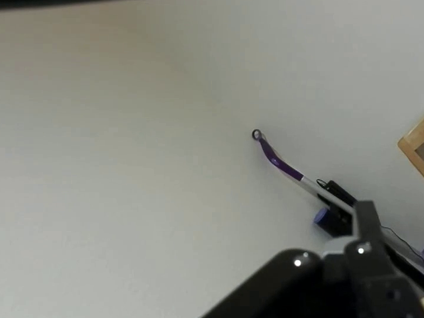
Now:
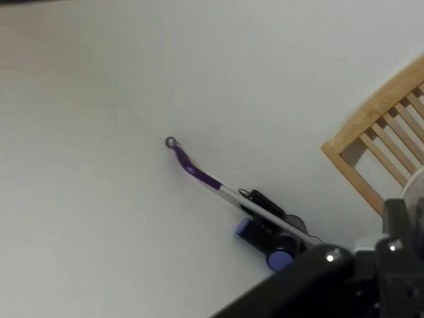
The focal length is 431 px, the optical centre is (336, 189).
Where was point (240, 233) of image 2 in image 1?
[318, 222]
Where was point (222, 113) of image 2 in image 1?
[304, 109]
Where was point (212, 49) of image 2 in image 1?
[298, 50]
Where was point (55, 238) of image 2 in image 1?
[167, 224]
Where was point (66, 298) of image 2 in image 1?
[177, 277]
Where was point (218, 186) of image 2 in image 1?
[299, 177]
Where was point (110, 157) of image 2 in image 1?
[207, 150]
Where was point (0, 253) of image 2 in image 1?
[127, 236]
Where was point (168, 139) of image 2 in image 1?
[254, 132]
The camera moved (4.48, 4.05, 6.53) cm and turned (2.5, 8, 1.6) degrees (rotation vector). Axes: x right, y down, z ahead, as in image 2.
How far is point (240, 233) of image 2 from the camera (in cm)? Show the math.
Match in image 1: (318, 222)
Lens distortion: small
Without the rotation = (318, 222) rotated by (-2.5, -8, -1.6) degrees = (258, 243)
Shift in x = 258 - 240 = 18 px
Pixels from centre = 258 - 336 = -78 px
Depth = (focal length * move right - pixels from centre * move ahead) / shift = (431 * 4.48 - (-78) * 6.53) / 18 = (1930.88 - (-509.34)) / 18 = 2440.22 / 18 = 135.6 cm
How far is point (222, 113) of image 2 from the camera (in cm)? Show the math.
Match in image 1: (304, 109)
Lens distortion: small
Without the rotation = (304, 109) rotated by (-2.5, -8, -1.6) degrees = (241, 129)
Shift in x = 241 - 222 = 19 px
Pixels from centre = 241 - 336 = -95 px
Depth = (focal length * move right - pixels from centre * move ahead) / shift = (431 * 4.48 - (-95) * 6.53) / 19 = (1930.88 - (-620.35)) / 19 = 2551.23 / 19 = 134.3 cm
